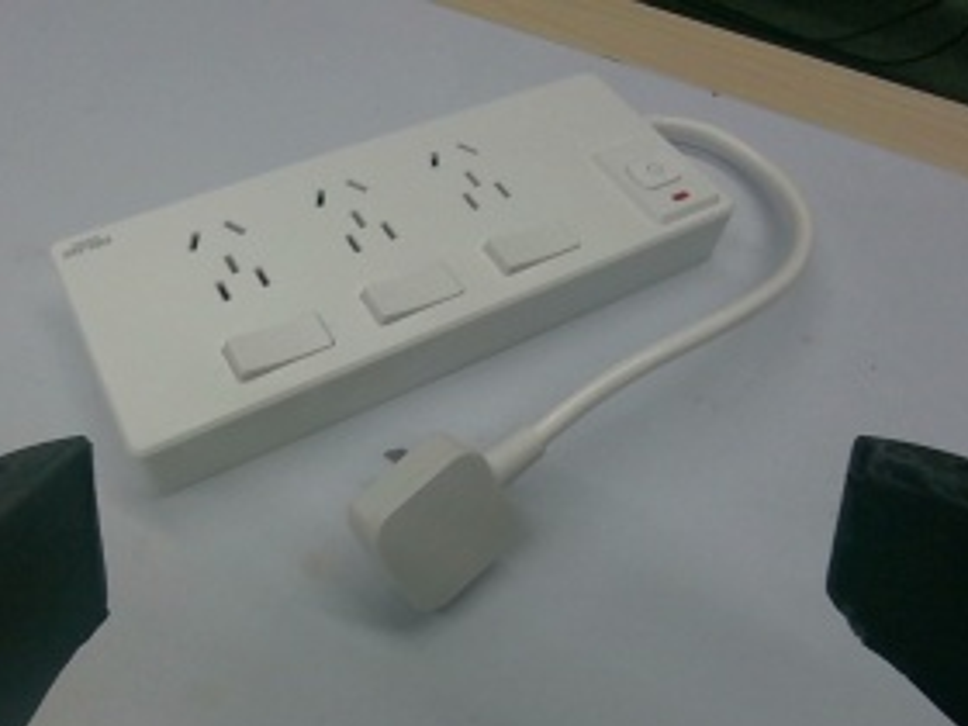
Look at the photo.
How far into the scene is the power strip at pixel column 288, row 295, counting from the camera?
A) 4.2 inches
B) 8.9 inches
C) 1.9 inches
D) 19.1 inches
B) 8.9 inches
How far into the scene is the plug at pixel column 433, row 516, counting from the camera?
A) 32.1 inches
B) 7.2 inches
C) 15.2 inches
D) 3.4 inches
B) 7.2 inches
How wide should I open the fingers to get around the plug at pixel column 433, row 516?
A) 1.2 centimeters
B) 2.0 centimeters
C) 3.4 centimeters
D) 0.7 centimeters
C) 3.4 centimeters
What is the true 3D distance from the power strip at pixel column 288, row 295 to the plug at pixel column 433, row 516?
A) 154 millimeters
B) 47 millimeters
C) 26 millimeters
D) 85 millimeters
D) 85 millimeters
